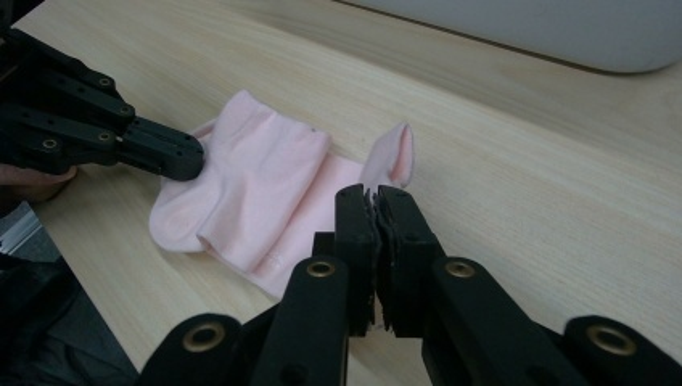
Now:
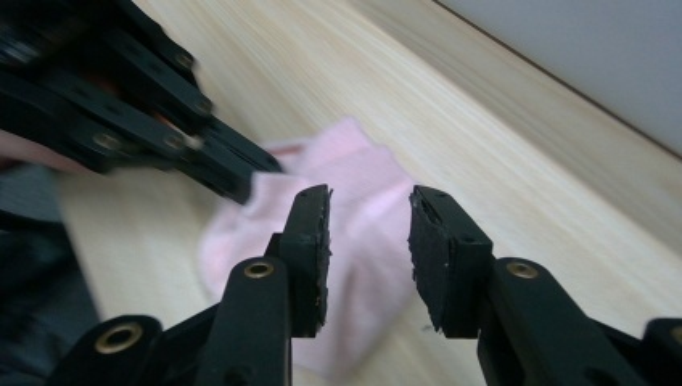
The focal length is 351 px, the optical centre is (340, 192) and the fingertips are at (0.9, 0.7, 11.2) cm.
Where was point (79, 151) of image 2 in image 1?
[34, 158]
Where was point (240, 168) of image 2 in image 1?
[163, 146]
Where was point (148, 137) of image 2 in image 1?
[84, 137]
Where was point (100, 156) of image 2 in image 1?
[50, 156]
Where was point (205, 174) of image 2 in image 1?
[135, 156]
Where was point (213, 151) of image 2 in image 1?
[137, 138]
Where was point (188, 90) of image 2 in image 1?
[112, 101]
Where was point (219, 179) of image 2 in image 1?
[149, 158]
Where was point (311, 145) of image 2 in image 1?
[218, 120]
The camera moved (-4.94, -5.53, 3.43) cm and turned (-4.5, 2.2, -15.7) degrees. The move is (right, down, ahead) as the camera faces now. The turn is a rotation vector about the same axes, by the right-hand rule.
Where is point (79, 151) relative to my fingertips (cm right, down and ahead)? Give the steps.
In image 1: (34, 158)
Lens distortion: small
Without the rotation = (34, 158) rotated by (4.5, -2.2, 15.7) degrees = (29, 40)
Parallax in y = 40 − 151 = -111 px
Pixels from centre = 40 − 192 = -152 px
Depth = (focal length × move down − pixels from centre × move ahead) / parallax = (351 × (-5.53) − (-152) × 3.43) / (-111) = (-1941.03 − (-521.36)) / (-111) = -1419.67 / (-111) = 12.8 cm
Right of the camera = (x − centre x) × depth / focal length = (79 − 340) × 12.8 / 351 = -9.5 cm
Down from the camera = (y − centre y) × depth / focal length = (151 − 192) × 12.8 / 351 = -1.5 cm
From the fingertips = (right, down, depth) − fingertips = (-9.5, -1.5, 12.8) − (0.9, 0.7, 11.2) = (-10.4, -2.2, 1.6) cm
Between the fingers? no
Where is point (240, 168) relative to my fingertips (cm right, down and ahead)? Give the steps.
In image 1: (163, 146)
Lens distortion: small
Without the rotation = (163, 146) rotated by (4.5, -2.2, 15.7) degrees = (166, 67)
Parallax in y = 67 − 168 = -101 px
Pixels from centre = 67 − 192 = -125 px
Depth = (focal length × move down − pixels from centre × move ahead) / parallax = (351 × (-5.53) − (-125) × 3.43) / (-101) = (-1941.03 − (-428.75)) / (-101) = -1512.28 / (-101) = 15.0 cm
Right of the camera = (x − centre x) × depth / focal length = (240 − 340) × 15.0 / 351 = -4.3 cm
Down from the camera = (y − centre y) × depth / focal length = (168 − 192) × 15.0 / 351 = -1.0 cm
From the fingertips = (right, down, depth) − fingertips = (-4.3, -1.0, 15.0) − (0.9, 0.7, 11.2) = (-5.2, -1.7, 3.8) cm
Between the fingers? no
